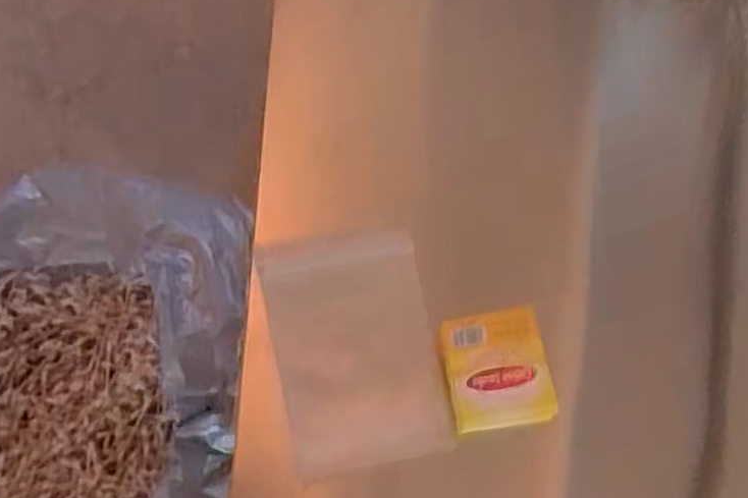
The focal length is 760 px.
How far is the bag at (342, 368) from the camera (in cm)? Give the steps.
Edges: (329, 237), (378, 465)
Real size ≈ 10.3 cm
Apparent size = sqrt((378 - 329)^2 + (465 - 237)^2) = 233 px
Distance = focal length * real size / apparent size = 760 * 10.3 / 233 = 33.6 cm
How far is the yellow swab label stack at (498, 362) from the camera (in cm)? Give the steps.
Edges: (485, 313), (509, 428)
Real size ≈ 4.9 cm
Apparent size = sqrt((509 - 485)^2 + (428 - 313)^2) = 117 px
Distance = focal length * real size / apparent size = 760 * 4.9 / 117 = 31.8 cm
